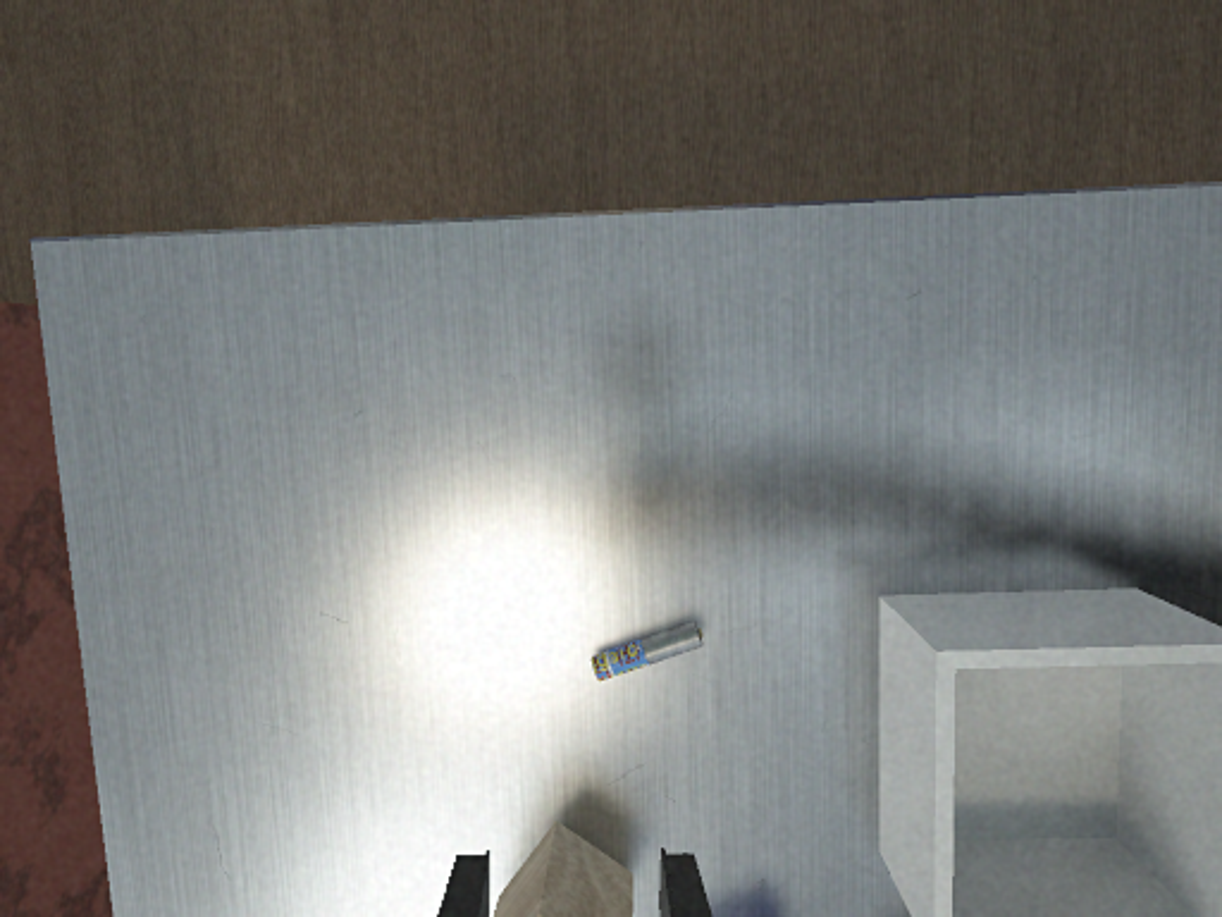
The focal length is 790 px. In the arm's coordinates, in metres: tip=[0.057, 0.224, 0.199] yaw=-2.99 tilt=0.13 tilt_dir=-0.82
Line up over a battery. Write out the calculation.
Battery: pixel (647, 650)
Going straight down, the gripper lands at: (607, 619)
Offset right in the picture ≈ 0.017 m
Offset up in the picture ≈ -0.009 m
Picture right, in the arm's axes = (cos(yaw), sin(yaw)) = (cos(-2.99), sin(-2.99)) = (-0.989, -0.151)
Picture up, in the arm's axes = (-sin(yaw), cos(yaw)) = (0.151, -0.989)
Move = offset right × picture right + offset up × picture up = 0.017 × (-0.989, -0.151) + (-0.009) × (0.151, -0.989) = (-0.018, 0.006) m
New position = tip + move = (0.057, 0.224) + (-0.018, 0.006) = (0.039, 0.230) m
Distance to move = √((-0.018)² + 0.006²) = 0.019 m
Already lined up (within 0.02 m)? 0.019 < 0.02, so yes
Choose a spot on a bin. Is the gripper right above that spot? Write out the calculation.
Bin: pixel (1051, 755)
Going straight down, the gripper lands at: (607, 619)
Offset right in the picture ≈ 0.178 m
Offset up in the picture ≈ -0.052 m
Picture right, in the arm's axes = (cos(yaw), sin(yaw)) = (cos(-2.99), sin(-2.99)) = (-0.989, -0.151)
Picture up, in the arm's axes = (-sin(yaw), cos(yaw)) = (0.151, -0.989)
Move = offset right × picture right + offset up × picture up = 0.178 × (-0.989, -0.151) + (-0.052) × (0.151, -0.989) = (-0.184, 0.025) m
New position = tip + move = (0.057, 0.224) + (-0.184, 0.025) = (-0.127, 0.249) m
Distance to move = √((-0.184)² + 0.025²) = 0.186 m
Lined up (within 0.02 m)? 0.186 ≥ 0.02, so no
